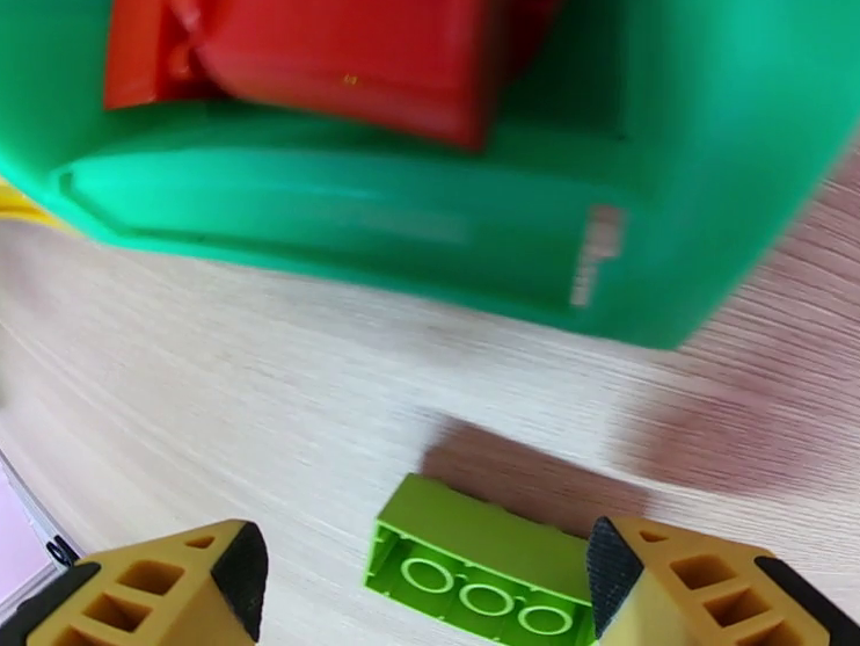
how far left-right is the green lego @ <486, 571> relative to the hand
Something like 12 mm to the right.
